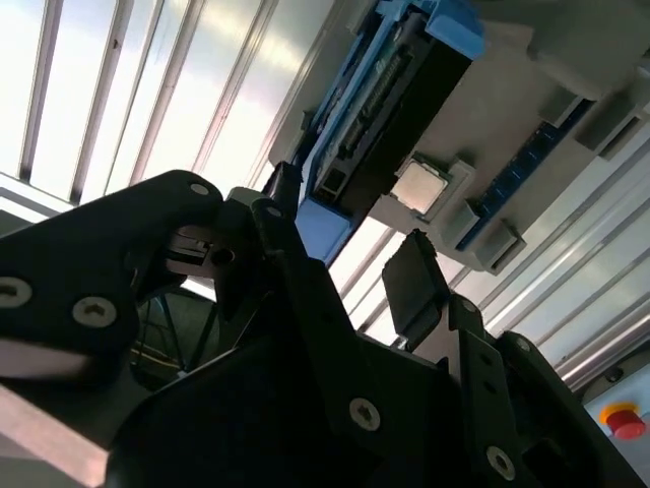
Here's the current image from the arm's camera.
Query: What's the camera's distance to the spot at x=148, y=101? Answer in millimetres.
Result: The camera is 287 mm from the spot at x=148, y=101.
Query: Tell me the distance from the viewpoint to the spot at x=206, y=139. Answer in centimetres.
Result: Depth: 30.1 cm.
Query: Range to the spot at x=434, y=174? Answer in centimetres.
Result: 28.9 cm, roughly.
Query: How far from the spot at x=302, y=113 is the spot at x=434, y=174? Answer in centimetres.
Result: About 10.3 cm, straight-line.
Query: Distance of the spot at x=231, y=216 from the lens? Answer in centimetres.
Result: About 10.6 cm from the camera.
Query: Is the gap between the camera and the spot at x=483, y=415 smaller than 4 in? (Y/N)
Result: Y
